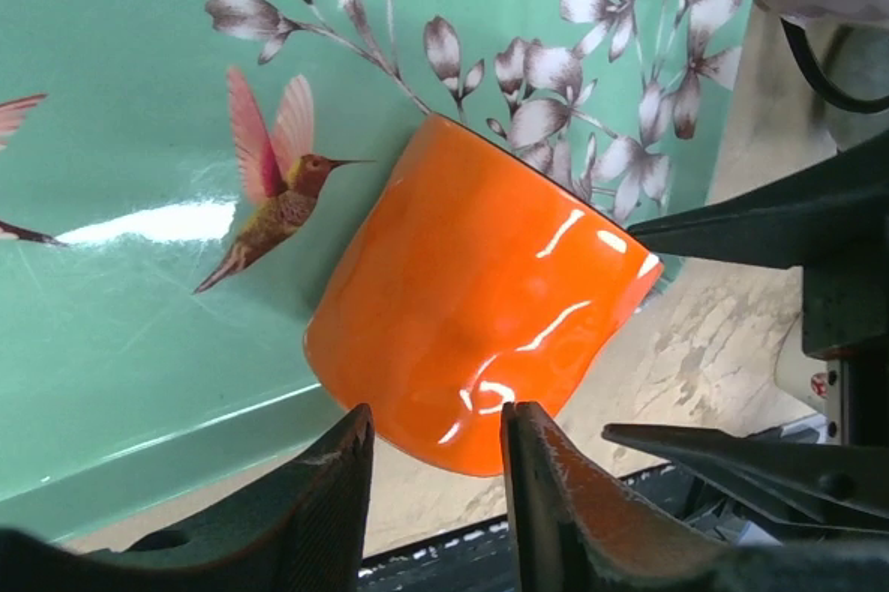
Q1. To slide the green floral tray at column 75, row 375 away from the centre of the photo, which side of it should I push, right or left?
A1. right

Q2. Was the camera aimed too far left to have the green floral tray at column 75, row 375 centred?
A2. no

